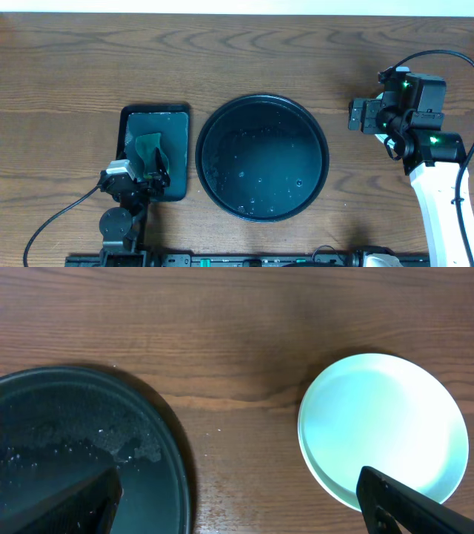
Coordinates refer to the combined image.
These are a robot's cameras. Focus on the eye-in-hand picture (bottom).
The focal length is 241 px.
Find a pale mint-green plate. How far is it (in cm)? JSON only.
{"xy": [381, 427], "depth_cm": 30.1}
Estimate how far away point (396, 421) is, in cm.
30.2
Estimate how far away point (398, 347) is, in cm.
33.3
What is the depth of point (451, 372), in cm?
32.2
